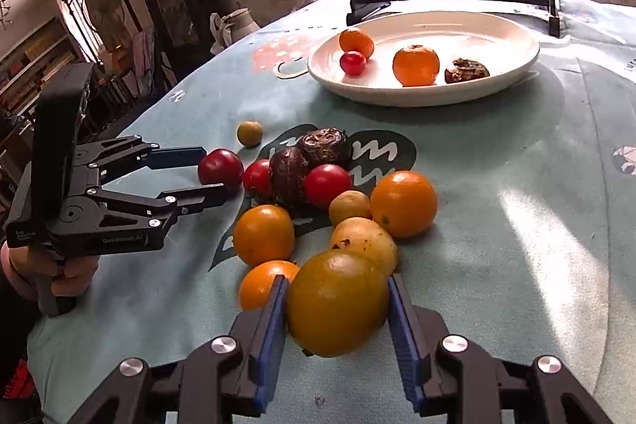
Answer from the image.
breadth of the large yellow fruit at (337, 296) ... 3.5 centimeters
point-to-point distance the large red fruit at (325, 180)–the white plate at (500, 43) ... 28.9 centimeters
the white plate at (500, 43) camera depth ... 31.7 centimeters
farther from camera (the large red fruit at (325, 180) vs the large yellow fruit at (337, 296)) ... the large red fruit
